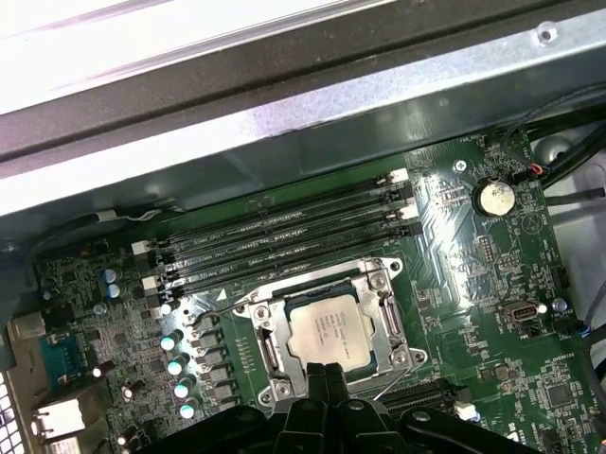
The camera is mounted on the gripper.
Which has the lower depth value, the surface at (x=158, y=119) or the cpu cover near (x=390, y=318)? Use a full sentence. Between the surface at (x=158, y=119) and the cpu cover near (x=390, y=318), the one closer to the camera is the surface at (x=158, y=119).
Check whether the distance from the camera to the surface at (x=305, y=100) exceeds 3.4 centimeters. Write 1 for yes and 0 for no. 1
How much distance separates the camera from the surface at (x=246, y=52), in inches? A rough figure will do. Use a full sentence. Measured from the camera, the surface at (x=246, y=52) is 3 inches away.
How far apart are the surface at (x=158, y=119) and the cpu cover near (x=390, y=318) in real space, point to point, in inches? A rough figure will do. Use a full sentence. The cpu cover near (x=390, y=318) lies at a distance from the surface at (x=158, y=119) of about 7 inches.
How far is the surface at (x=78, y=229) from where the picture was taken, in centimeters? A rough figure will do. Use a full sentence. The range from the camera to the surface at (x=78, y=229) is 17 centimeters.
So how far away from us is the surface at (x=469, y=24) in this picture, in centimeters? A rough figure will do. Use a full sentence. The surface at (x=469, y=24) has a depth from the camera of 7 centimeters.
